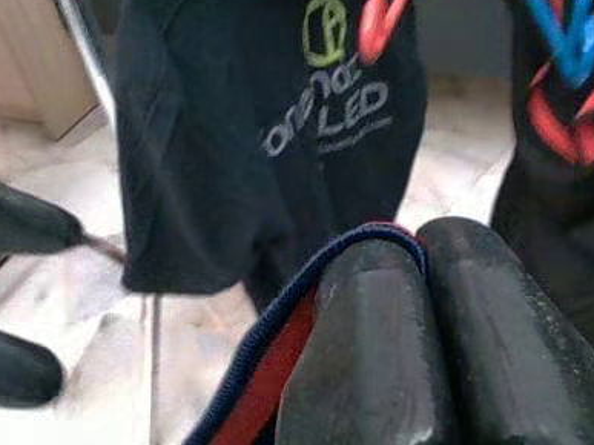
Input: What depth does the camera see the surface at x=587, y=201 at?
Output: Depth: 53.7 cm.
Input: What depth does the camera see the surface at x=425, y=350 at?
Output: Depth: 6.0 cm.
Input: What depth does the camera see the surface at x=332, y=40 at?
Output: Depth: 57.4 cm.
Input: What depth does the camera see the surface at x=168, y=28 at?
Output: Depth: 43.2 cm.
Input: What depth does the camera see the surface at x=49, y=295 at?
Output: Depth: 115.8 cm.
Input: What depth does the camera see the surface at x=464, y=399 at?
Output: Depth: 5.9 cm.
